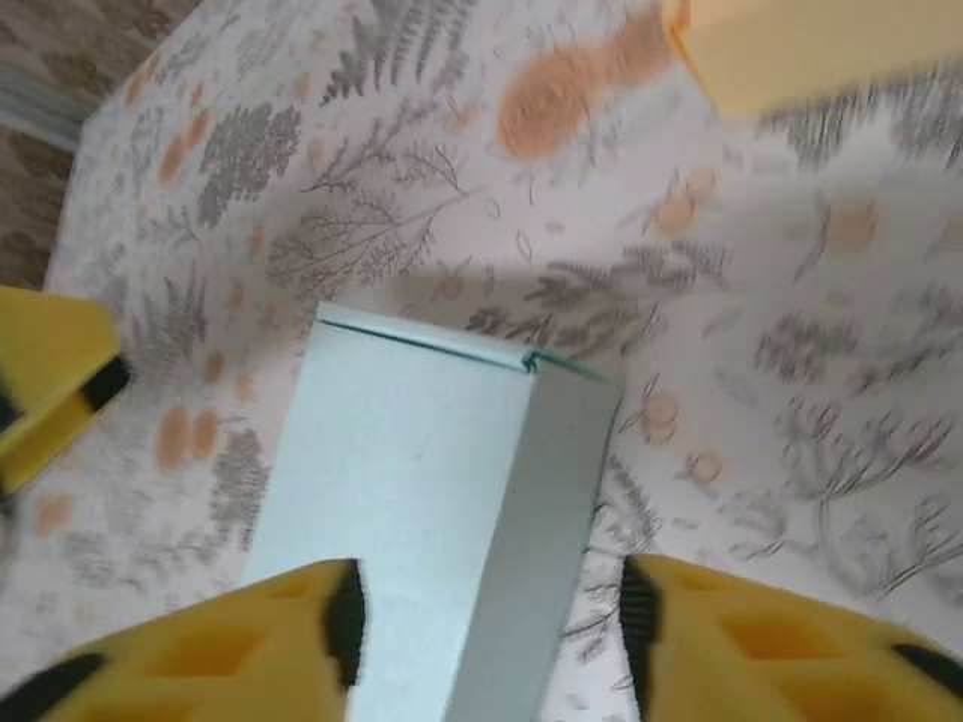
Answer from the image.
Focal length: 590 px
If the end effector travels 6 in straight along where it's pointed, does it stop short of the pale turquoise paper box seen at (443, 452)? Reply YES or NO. NO.
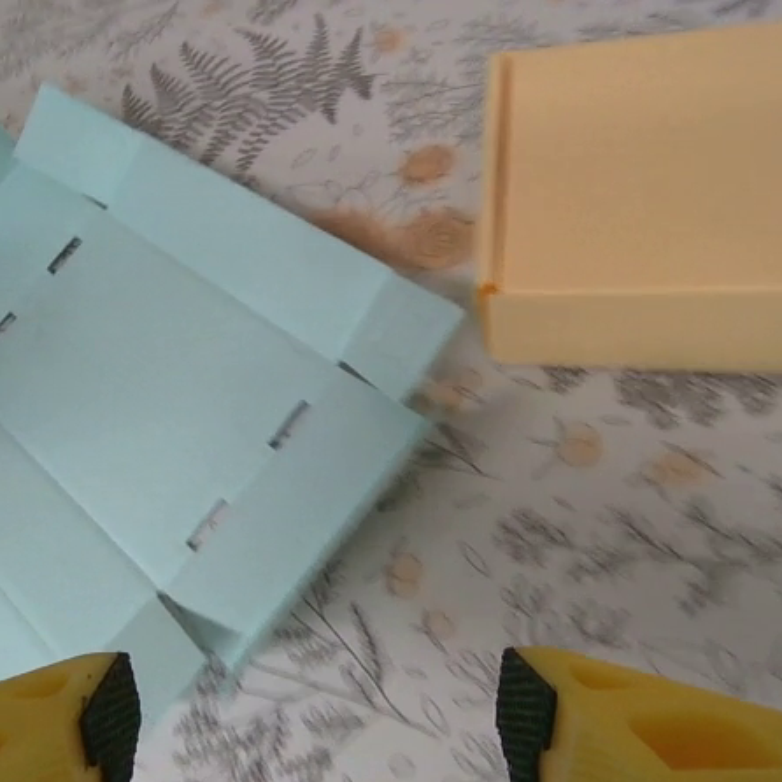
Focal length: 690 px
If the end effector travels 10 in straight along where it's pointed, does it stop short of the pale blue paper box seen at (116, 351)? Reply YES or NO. NO.
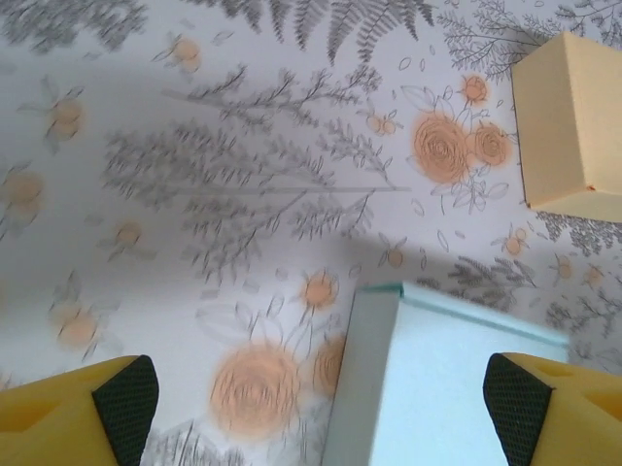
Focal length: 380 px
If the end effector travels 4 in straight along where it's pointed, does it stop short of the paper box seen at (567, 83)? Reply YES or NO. YES.
